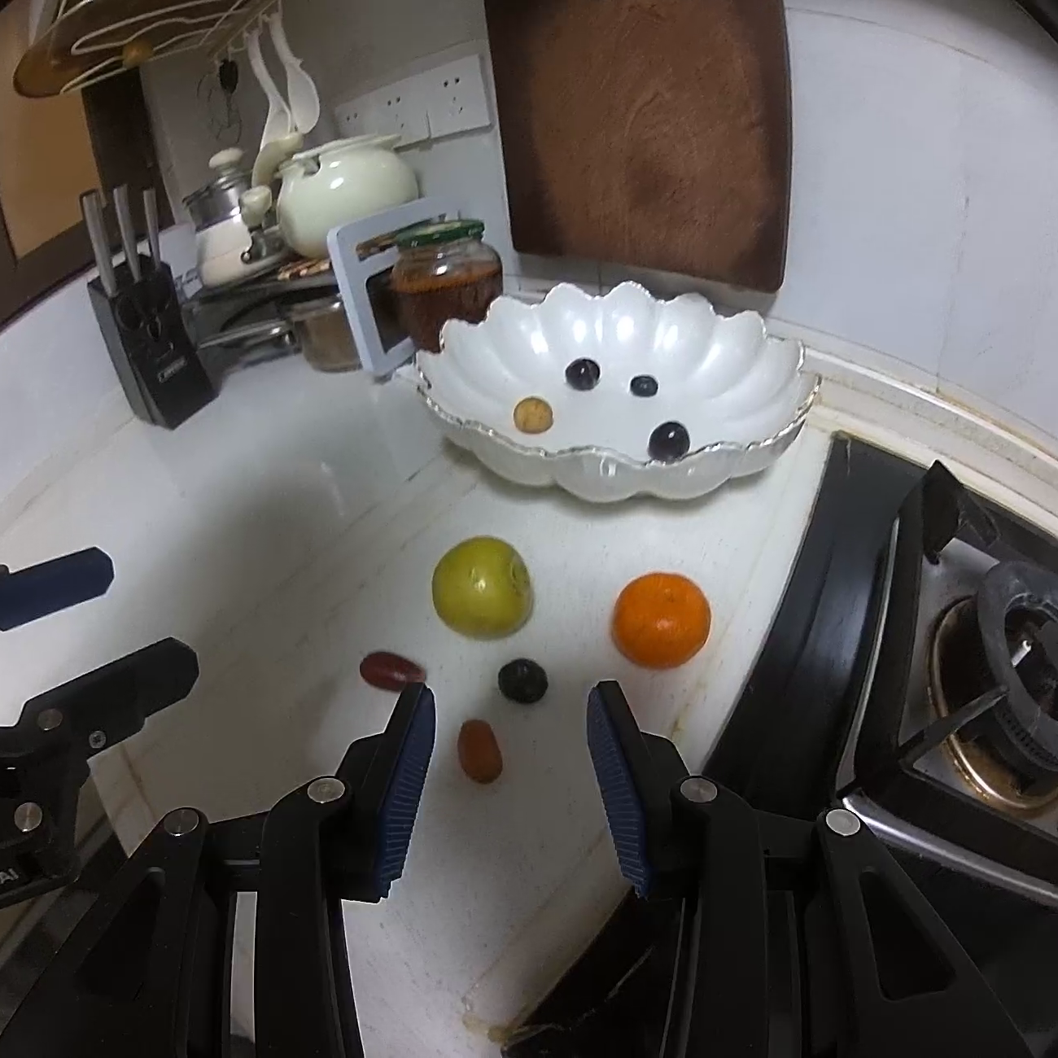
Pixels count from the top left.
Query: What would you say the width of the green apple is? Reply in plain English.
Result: Somewhere near 4.6 cm.
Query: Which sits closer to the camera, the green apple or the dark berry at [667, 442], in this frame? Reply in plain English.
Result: the green apple
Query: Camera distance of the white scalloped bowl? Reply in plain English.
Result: The depth is 35.3 cm.
